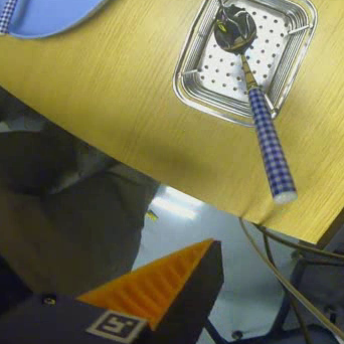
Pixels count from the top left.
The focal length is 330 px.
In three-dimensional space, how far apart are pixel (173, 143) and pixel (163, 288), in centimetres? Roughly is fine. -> 23 centimetres
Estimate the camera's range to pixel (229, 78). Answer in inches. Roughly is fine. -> 11 inches
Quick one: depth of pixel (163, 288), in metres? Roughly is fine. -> 0.12 metres
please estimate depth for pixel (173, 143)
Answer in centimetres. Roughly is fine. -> 33 centimetres
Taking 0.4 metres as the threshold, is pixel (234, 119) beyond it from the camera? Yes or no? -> no
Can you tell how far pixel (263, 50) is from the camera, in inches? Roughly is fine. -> 11 inches
